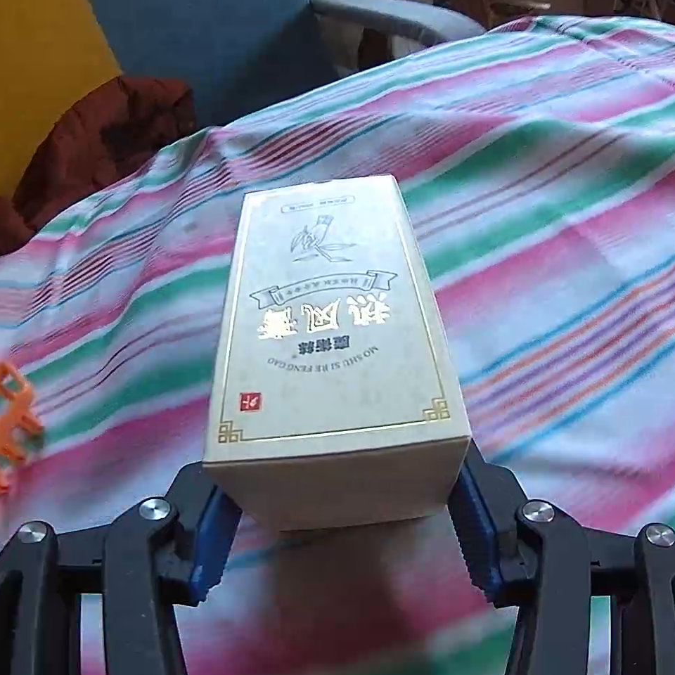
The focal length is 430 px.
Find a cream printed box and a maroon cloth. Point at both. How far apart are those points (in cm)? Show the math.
Cream printed box: pixel (337, 403), depth ≈ 8.3 cm
Maroon cloth: pixel (110, 134), depth ≈ 52.3 cm
Gap across the image ≈ 43.7 cm
Depth gap = 52.3 - 8.3 = 44.0 cm
Total distance = sqrt(gap across the image^2 + depth gap^2) = sqrt(43.7^2 + 44.0^2) = 62.0 cm
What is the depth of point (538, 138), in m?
0.189
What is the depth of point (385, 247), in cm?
11.0
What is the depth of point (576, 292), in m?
0.145
